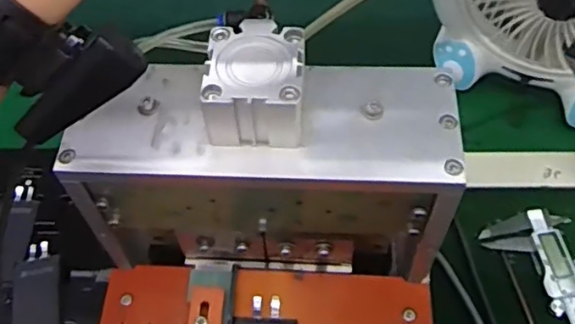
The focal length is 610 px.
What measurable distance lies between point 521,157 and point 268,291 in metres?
0.340

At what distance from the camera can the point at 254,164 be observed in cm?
33.5

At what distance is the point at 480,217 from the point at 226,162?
13.38 inches

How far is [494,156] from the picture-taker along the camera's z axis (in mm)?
645

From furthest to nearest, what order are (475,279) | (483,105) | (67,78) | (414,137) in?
(483,105)
(475,279)
(414,137)
(67,78)

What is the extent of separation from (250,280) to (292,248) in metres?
0.044

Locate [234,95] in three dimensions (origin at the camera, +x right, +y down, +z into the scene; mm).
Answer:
(-27, -34, 309)

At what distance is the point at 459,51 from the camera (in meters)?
0.646

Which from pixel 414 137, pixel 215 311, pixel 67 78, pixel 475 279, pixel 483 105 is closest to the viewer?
pixel 67 78

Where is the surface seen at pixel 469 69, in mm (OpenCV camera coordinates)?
(192, -98, 652)

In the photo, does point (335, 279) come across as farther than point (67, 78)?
Yes

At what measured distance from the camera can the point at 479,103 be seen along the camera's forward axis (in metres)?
0.667

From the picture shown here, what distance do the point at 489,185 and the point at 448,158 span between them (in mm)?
301

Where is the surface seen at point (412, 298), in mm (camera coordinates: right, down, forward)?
(87, 95, 433)

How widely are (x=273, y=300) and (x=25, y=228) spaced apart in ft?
0.966

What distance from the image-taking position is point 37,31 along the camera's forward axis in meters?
0.263

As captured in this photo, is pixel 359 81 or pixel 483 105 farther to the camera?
pixel 483 105

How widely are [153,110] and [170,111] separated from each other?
0.010m

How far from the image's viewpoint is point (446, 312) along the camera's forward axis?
538 millimetres

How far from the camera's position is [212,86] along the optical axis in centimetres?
31.1

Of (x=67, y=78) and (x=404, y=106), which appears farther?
(x=404, y=106)

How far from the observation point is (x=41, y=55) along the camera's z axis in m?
0.273

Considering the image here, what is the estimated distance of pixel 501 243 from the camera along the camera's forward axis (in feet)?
1.890
